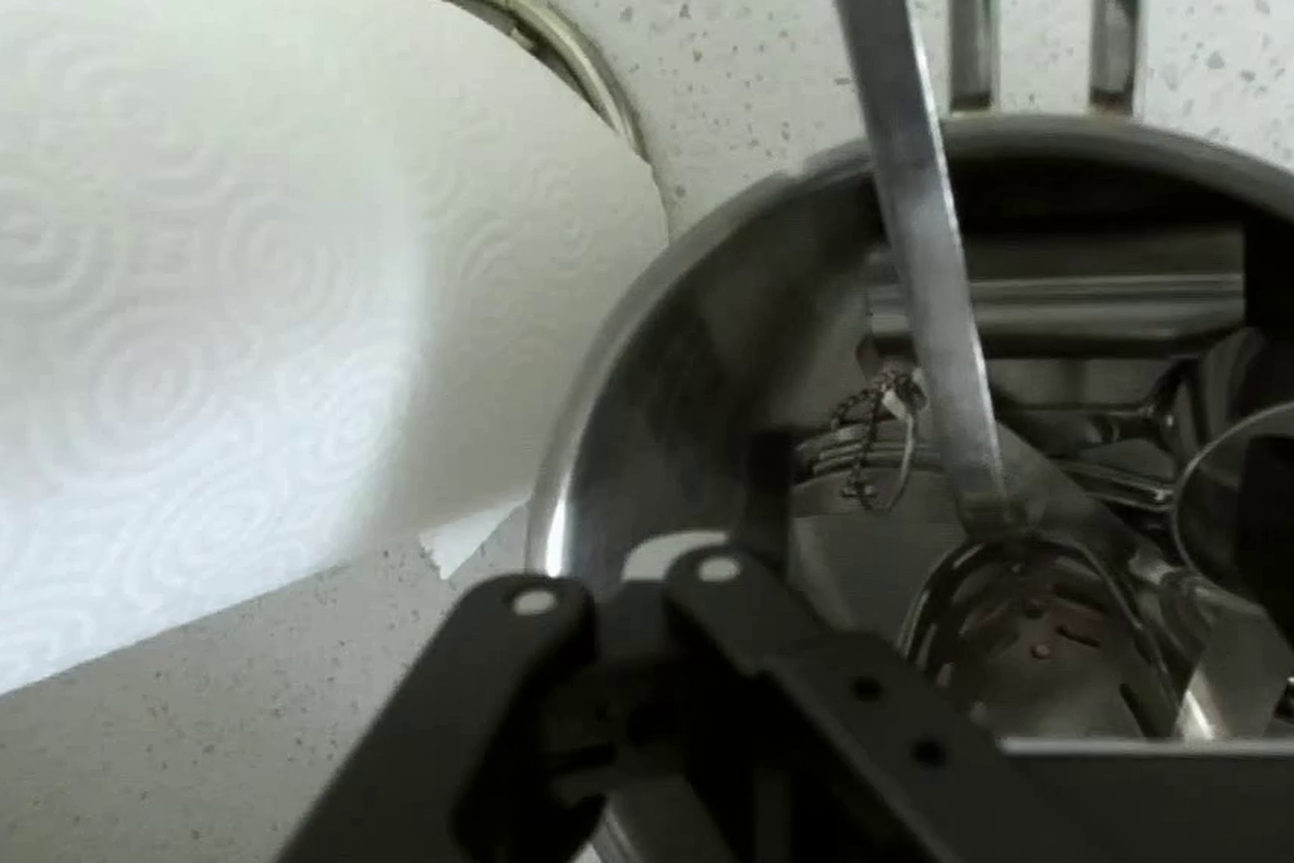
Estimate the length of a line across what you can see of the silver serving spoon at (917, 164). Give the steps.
Actual size: about 1.0 cm
Opposite edges: (873, 175), (944, 159)
Size in pixels = sqrt((944 - 873)^2 + (175 - 159)^2) = 73 px
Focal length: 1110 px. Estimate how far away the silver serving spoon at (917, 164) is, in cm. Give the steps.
Distance from the camera = focal length * actual size / size in pixels = 1110 * 1.0 / 73 = 15.2 cm
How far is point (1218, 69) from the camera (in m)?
0.244
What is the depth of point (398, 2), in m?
0.251
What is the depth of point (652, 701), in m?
0.115
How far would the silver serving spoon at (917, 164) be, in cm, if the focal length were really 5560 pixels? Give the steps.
Distance from the camera = focal length * actual size / size in pixels = 5560 * 1.0 / 73 = 76.2 cm
